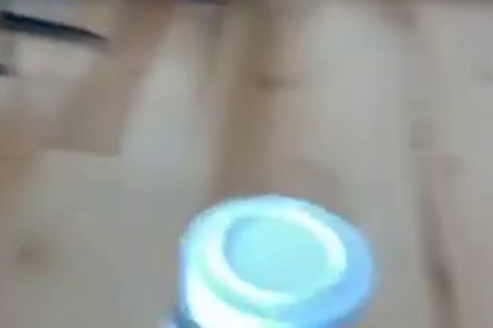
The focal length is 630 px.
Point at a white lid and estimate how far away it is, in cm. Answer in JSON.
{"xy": [277, 268], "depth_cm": 14.8}
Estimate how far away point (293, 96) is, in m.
0.415
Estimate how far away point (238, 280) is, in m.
0.144
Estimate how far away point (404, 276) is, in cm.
29.6
